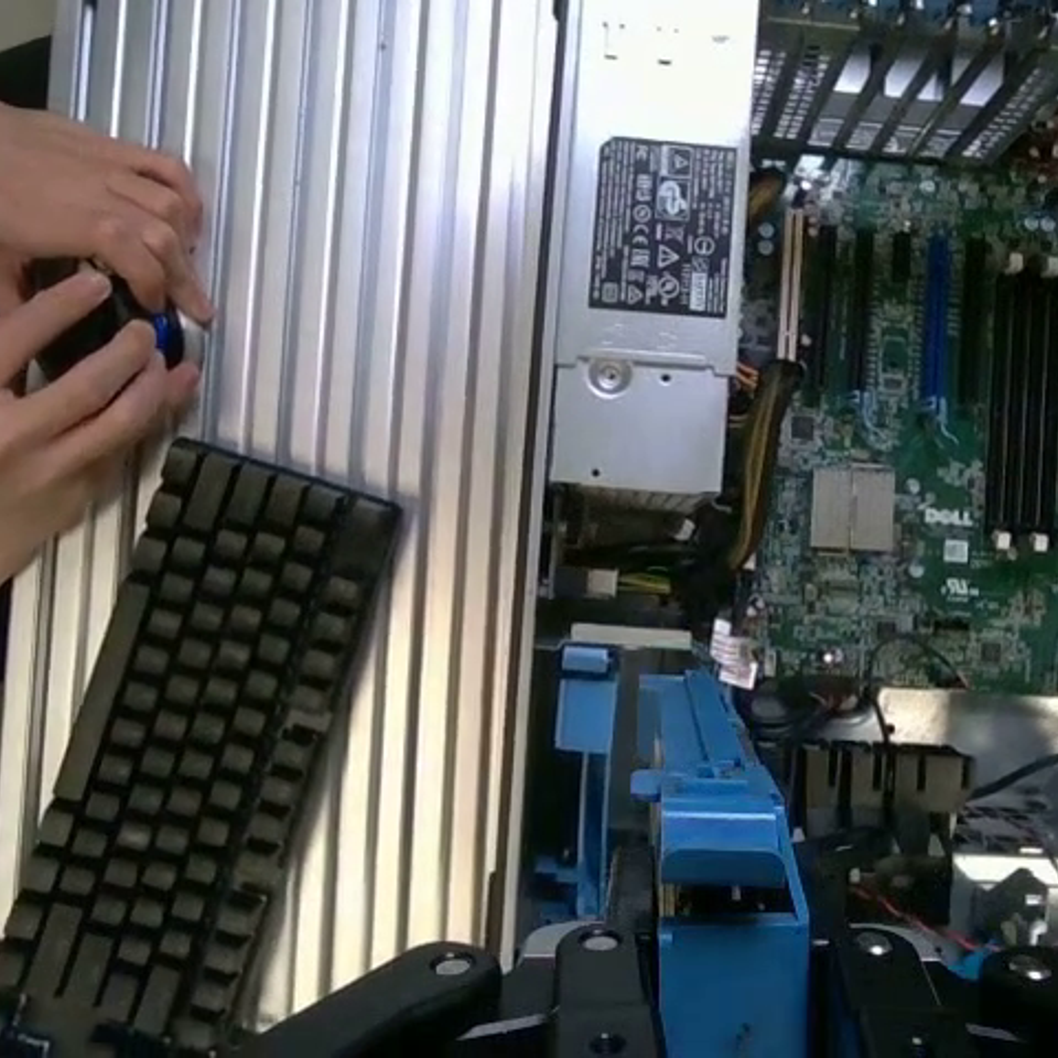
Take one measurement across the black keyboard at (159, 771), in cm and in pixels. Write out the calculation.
Physical size ≈ 12.2 cm
Edge pixels: (72, 742), (299, 819)
Size in the image = √((299 − 72)² + (819 − 742)²) = 240 px
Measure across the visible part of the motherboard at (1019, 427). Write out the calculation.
Physical size ≈ 29.0 cm
Edge pixels: (1019, 164), (1019, 691)
Size in the image = 691 − 164 = 527 px
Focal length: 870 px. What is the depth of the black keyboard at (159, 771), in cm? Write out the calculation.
Depth = focal length × physical size / size in the image = 870 × 12.2 / 240 = 44.2 cm
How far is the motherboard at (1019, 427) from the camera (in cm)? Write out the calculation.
Depth = focal length × physical size / size in the image = 870 × 29.0 / 527 = 47.9 cm
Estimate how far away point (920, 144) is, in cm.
45.8
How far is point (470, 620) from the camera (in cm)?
47.6
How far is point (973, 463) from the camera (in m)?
0.470
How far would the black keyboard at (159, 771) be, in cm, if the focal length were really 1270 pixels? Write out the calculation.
Depth = focal length × physical size / size in the image = 1270 × 12.2 / 240 = 64.6 cm
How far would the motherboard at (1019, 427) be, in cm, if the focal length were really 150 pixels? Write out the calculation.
Depth = focal length × physical size / size in the image = 150 × 29.0 / 527 = 8.3 cm
